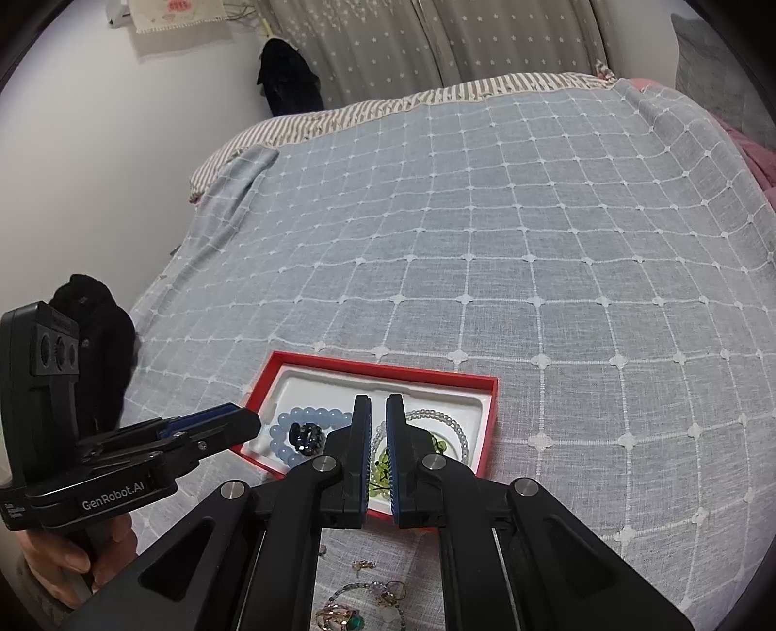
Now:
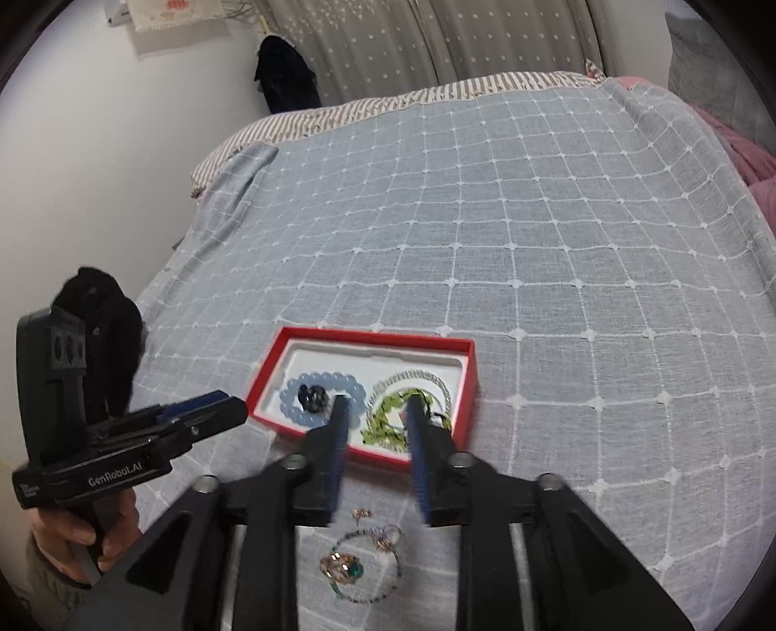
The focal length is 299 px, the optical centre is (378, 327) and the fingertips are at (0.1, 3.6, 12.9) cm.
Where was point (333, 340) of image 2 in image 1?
[331, 369]
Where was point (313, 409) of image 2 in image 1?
[306, 451]
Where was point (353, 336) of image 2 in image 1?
[354, 366]
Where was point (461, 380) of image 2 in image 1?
[481, 426]
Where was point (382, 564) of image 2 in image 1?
[384, 618]
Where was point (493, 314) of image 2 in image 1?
[512, 338]
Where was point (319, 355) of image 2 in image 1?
[314, 386]
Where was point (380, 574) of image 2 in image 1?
[382, 628]
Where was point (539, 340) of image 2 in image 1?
[564, 368]
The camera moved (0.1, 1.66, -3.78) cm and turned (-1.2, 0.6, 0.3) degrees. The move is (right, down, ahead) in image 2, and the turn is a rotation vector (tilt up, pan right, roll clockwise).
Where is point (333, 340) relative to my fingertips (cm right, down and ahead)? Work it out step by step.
Same point in image 1: (331, 369)
Lens distortion: small
With the camera's turn undone = (331, 369) rotated by (1.2, -0.6, -0.3) degrees = (328, 363)
Parallax in y = 363 - 340 = 23 px
Pixels from centre = 363 - 327 = 36 px
Depth = (focal length * move down - pixels from centre * move ahead) / parallax = (299 * 1.66 - 36 * (-3.78)) / 23 = (496.34 - (-136.08)) / 23 = 632.42 / 23 = 27.5 cm
Right of the camera = (x - centre x) * depth / focal length = (333 - 378) * 27.5 / 299 = -4.1 cm
Down from the camera = (y - centre y) * depth / focal length = (340 - 327) * 27.5 / 299 = 1.2 cm
From the fingertips = (right, down, depth) - fingertips = (-4.1, 1.2, 27.5) - (0.1, 3.6, 12.9) = (-4.2, -2.4, 14.6) cm
Between the fingers? no
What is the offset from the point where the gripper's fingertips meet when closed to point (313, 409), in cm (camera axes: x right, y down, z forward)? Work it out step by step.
Same point in image 1: (306, 451)
Lens distortion: too large to triangulate
Depth by eye: about 22.7 cm
Right of the camera: about -5.2 cm
Down from the camera: about 6.5 cm
From the fingertips = (right, down, depth) - fingertips = (-5.2, 6.5, 22.7) - (0.1, 3.6, 12.9) = (-5.3, 2.9, 9.8) cm
Between the fingers? no
